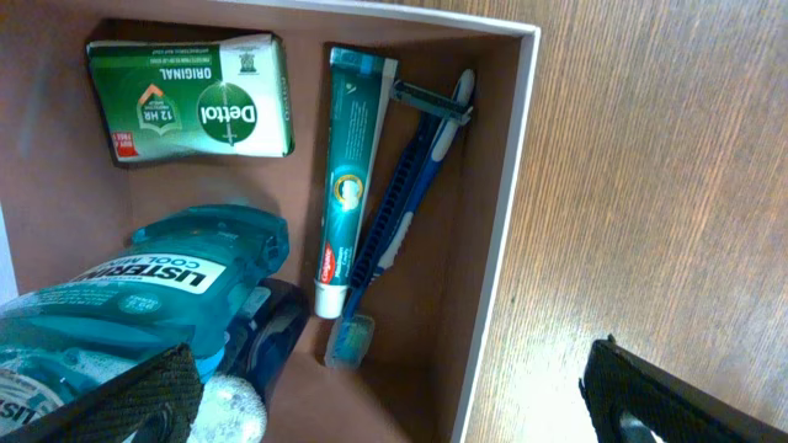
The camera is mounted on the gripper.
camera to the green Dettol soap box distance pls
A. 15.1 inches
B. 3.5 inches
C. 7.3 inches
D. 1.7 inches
C.

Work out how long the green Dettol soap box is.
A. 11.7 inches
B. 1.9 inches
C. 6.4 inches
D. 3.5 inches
D.

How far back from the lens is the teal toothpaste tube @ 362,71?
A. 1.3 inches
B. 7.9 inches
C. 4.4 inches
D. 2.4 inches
B.

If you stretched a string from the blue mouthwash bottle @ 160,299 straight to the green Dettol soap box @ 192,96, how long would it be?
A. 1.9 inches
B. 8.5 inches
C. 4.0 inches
C.

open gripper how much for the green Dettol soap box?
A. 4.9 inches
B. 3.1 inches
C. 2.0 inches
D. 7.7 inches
C.

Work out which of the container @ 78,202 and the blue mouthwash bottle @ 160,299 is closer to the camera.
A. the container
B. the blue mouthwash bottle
B.

